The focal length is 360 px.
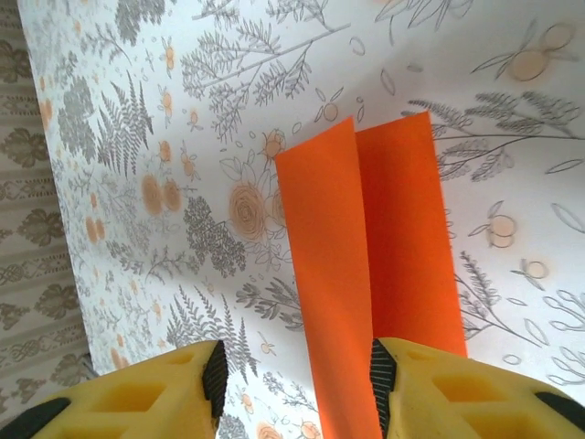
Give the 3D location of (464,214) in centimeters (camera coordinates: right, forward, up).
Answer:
(7.3, 15.2, 0.2)

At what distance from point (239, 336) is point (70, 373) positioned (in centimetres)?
58.9

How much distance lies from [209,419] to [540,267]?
130mm

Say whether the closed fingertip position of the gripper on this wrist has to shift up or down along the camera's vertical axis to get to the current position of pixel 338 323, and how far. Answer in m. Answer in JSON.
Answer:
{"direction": "down", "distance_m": 0.024}

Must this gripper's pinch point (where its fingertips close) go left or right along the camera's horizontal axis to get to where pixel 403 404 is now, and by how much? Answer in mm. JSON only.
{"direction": "right", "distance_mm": 20}

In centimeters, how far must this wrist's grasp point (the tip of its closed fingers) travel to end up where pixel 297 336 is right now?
15.4

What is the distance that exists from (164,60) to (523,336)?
0.31 metres

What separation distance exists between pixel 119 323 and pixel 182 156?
31.9 cm

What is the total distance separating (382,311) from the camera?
0.19 m

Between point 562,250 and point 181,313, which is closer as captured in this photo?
point 562,250

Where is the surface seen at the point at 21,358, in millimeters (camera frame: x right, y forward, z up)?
(-484, 624, -247)

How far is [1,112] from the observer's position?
59.1 cm

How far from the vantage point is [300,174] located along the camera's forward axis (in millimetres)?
208

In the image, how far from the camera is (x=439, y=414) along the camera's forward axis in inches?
2.24

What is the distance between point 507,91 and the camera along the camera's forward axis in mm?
133

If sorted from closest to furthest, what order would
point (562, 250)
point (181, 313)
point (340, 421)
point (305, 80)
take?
point (562, 250), point (305, 80), point (340, 421), point (181, 313)

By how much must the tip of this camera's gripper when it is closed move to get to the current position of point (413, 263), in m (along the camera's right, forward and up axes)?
(0.056, 0.078, 0.014)

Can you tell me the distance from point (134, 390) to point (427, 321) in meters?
0.14

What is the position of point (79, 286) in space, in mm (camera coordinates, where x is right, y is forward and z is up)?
(-371, 606, -116)

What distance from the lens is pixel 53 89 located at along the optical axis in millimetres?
505

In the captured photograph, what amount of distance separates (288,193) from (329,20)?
0.314 ft

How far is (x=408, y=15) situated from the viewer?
15.2cm

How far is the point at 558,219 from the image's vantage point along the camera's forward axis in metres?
0.13

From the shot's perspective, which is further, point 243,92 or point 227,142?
point 227,142

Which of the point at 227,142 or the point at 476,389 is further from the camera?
the point at 227,142

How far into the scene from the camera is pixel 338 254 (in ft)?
0.64

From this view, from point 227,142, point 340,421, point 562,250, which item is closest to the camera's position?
point 562,250
